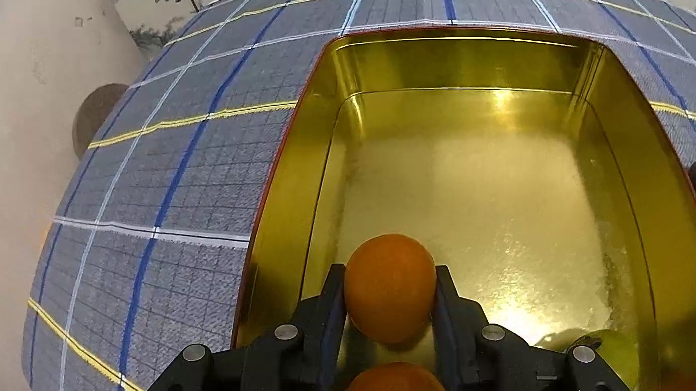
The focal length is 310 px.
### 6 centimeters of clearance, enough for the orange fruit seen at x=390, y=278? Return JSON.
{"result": true}

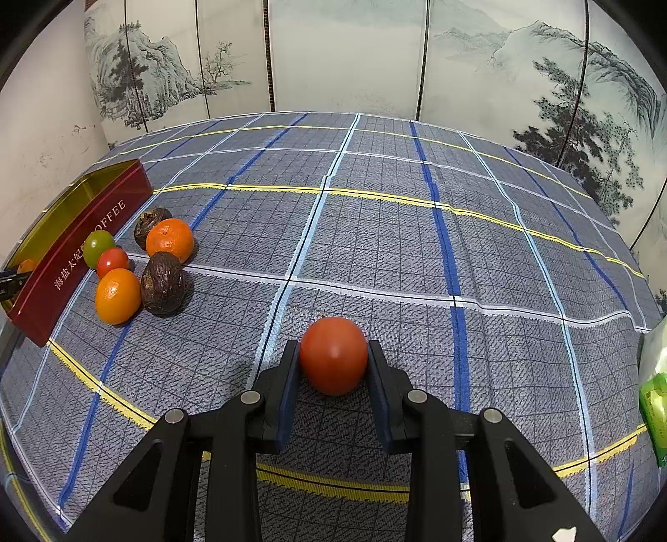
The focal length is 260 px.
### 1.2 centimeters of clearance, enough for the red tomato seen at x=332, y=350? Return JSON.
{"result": false}

